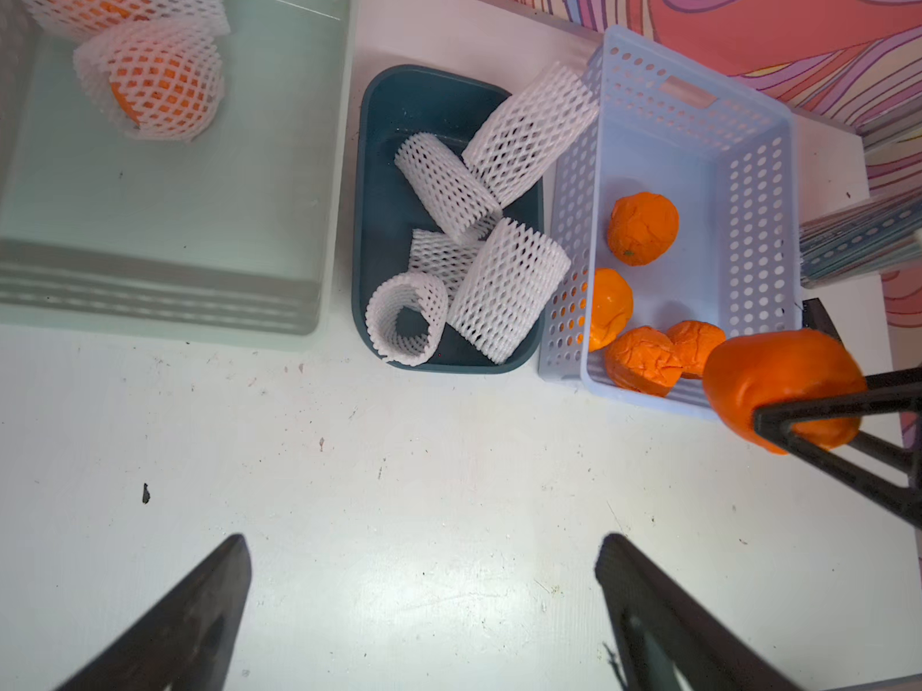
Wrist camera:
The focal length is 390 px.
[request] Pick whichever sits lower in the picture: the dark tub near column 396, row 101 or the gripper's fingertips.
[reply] The gripper's fingertips.
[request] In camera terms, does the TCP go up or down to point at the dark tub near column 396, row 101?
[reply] up
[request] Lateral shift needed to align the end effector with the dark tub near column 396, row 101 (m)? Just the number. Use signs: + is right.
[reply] -0.024
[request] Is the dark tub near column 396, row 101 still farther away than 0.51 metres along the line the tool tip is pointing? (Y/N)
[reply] N.
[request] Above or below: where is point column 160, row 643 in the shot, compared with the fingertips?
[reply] Below.
